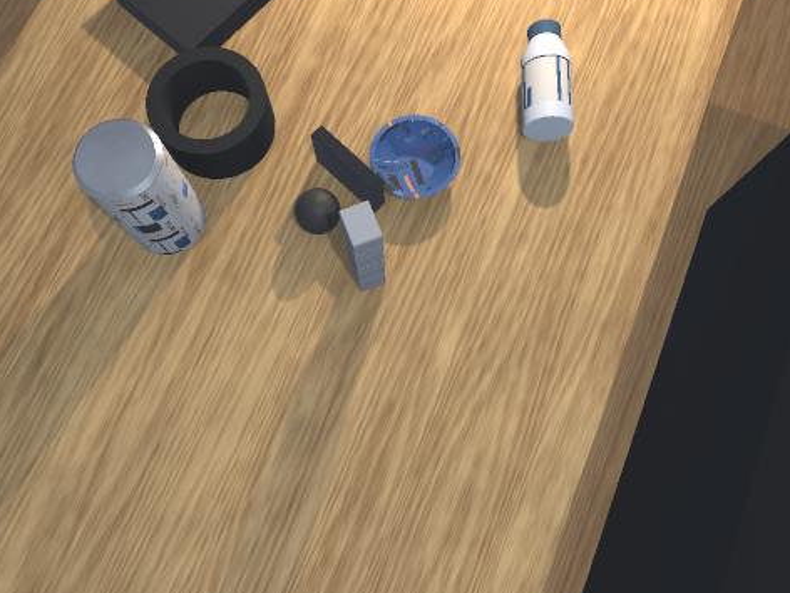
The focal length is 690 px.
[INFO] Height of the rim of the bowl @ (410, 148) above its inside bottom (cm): 2 centimetres
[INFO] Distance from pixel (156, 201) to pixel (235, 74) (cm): 16 centimetres
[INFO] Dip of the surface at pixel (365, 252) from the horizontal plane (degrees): 89°
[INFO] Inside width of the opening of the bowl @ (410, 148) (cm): 7 centimetres
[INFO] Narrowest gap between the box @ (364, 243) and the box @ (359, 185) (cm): 4 centimetres
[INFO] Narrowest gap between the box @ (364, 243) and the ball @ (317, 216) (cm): 3 centimetres
